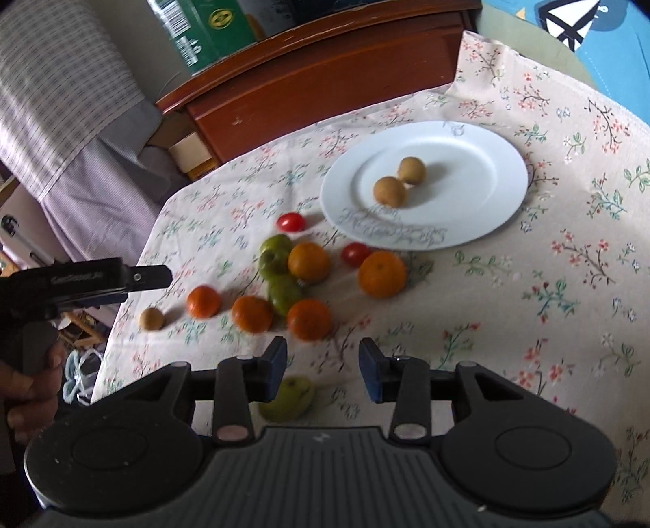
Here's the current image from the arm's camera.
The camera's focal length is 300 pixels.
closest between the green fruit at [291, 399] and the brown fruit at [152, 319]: green fruit
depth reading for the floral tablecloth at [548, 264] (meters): 0.17
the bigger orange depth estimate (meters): 0.20
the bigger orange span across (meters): 0.04
